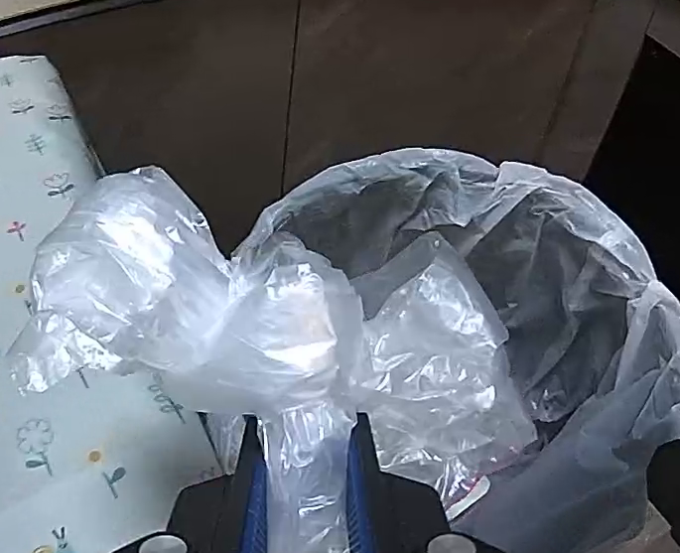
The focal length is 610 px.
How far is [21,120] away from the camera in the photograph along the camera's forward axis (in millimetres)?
349

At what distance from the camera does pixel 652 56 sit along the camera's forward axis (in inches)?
29.97

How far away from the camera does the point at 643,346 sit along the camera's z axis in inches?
12.12

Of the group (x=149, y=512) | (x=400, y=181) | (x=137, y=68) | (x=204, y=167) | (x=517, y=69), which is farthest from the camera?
(x=517, y=69)

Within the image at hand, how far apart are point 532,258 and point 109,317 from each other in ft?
1.00

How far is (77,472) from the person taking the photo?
0.21 metres

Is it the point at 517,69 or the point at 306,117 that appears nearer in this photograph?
the point at 306,117

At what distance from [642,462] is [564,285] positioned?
0.400 feet

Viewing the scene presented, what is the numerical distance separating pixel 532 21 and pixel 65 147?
2.175ft

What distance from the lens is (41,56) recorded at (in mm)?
443

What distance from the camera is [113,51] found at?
1.590ft

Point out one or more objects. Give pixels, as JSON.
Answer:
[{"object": "crumpled clear plastic wrapper", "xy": [194, 294]}, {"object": "clear plastic bag", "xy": [590, 266]}]

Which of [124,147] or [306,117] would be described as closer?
[124,147]

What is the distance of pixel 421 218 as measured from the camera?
1.198 feet

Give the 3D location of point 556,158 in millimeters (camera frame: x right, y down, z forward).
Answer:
(377, -204, 1004)

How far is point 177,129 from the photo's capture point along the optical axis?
590 millimetres

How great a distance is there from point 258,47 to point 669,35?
1.884 feet

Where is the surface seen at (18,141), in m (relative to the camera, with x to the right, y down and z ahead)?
(-0.198, -0.084, 0.334)
